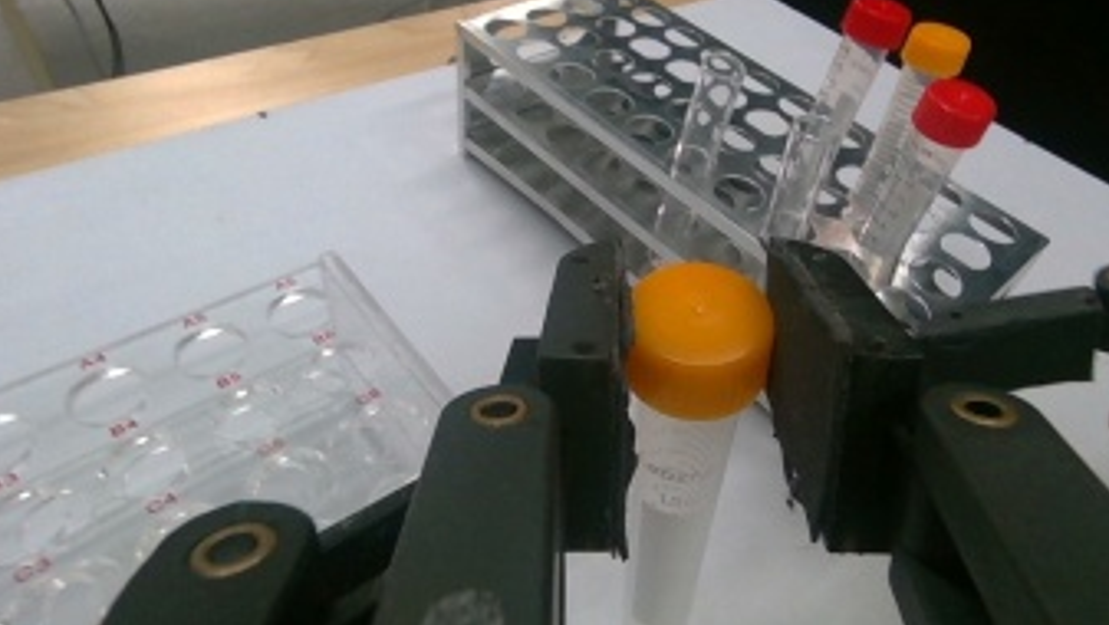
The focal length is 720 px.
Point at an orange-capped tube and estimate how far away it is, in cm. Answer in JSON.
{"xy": [702, 314], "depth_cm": 8.9}
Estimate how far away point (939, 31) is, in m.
0.25
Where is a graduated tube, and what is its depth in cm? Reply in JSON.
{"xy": [952, 116], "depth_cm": 20.3}
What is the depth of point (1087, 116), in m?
0.93
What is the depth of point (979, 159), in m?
0.44
